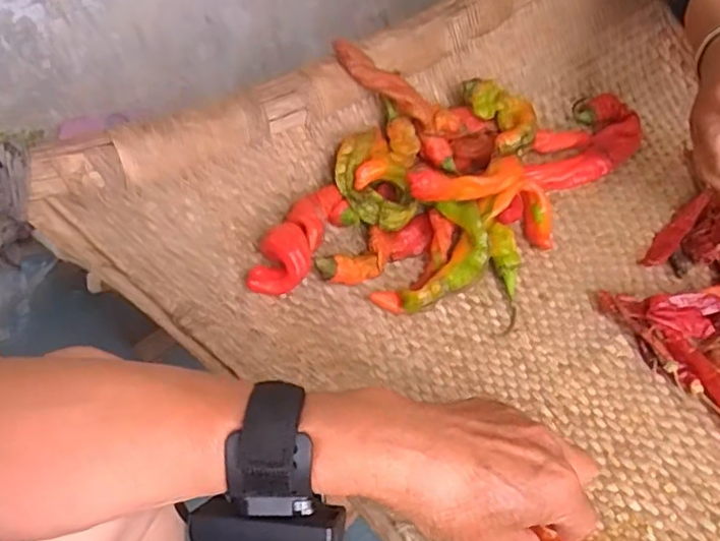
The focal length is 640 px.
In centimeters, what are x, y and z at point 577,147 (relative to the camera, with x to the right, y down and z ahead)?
(19.7, -11.1, 57.7)

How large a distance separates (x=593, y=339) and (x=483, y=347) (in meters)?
0.081

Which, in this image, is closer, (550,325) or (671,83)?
(550,325)

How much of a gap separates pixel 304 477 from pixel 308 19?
871mm

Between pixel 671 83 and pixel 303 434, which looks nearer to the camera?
pixel 303 434

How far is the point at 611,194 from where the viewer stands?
1.814 ft

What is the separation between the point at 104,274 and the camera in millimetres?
412

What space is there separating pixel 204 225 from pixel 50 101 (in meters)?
0.487

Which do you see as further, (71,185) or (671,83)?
(671,83)

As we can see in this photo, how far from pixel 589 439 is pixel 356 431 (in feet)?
0.669

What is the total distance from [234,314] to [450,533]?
7.94 inches

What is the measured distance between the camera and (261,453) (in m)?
0.254

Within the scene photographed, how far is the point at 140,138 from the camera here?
425mm

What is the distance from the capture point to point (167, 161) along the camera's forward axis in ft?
1.430

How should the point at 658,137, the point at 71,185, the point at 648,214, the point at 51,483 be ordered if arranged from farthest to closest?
the point at 658,137
the point at 648,214
the point at 71,185
the point at 51,483

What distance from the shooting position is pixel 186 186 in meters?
0.447

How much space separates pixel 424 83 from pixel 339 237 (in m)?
0.161

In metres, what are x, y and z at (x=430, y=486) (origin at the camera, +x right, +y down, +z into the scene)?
(0.030, 0.091, 0.268)

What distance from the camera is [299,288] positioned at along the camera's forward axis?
1.470 ft

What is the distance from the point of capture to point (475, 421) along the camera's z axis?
0.973ft

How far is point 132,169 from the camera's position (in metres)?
0.424

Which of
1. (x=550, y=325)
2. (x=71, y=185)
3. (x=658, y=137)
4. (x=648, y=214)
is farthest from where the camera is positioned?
(x=658, y=137)

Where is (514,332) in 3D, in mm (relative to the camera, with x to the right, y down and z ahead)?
(110, 44, 454)
